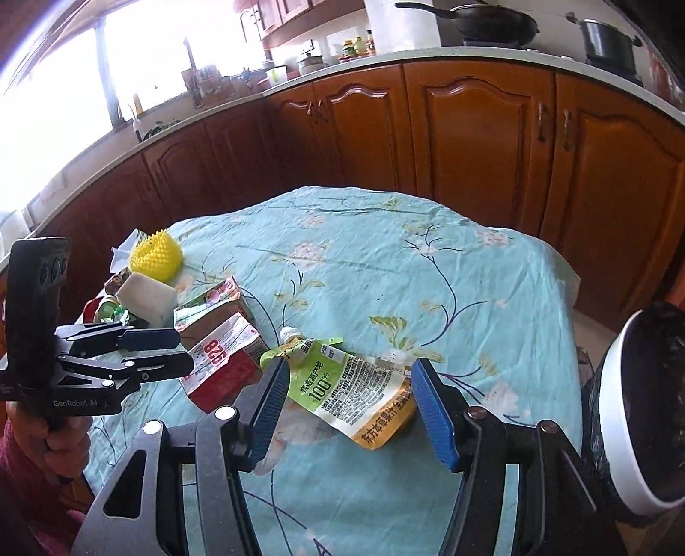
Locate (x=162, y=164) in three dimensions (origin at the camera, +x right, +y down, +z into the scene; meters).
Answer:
(-0.904, -0.636, 0.938)

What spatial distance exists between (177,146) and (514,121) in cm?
138.4

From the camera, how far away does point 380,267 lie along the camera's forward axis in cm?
29.0

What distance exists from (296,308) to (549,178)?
0.71 m

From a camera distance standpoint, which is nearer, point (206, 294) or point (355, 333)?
point (355, 333)

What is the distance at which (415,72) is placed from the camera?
0.56 meters

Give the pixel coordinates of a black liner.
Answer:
(646,410)

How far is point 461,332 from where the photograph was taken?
0.21 m

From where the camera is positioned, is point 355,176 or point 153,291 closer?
point 153,291

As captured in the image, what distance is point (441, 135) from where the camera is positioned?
0.67 meters

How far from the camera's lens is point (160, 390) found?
0.21 meters

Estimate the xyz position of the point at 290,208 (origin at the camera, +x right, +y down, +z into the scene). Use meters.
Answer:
(-0.137, -0.206, 0.602)

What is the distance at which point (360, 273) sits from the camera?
0.948 ft

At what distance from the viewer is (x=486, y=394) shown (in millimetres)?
162

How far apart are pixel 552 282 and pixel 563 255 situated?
0.58m

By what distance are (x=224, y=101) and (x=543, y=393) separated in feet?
6.34

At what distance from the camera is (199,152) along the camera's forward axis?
1.04 meters

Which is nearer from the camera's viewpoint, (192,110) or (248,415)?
(248,415)

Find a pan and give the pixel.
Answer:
(492,21)
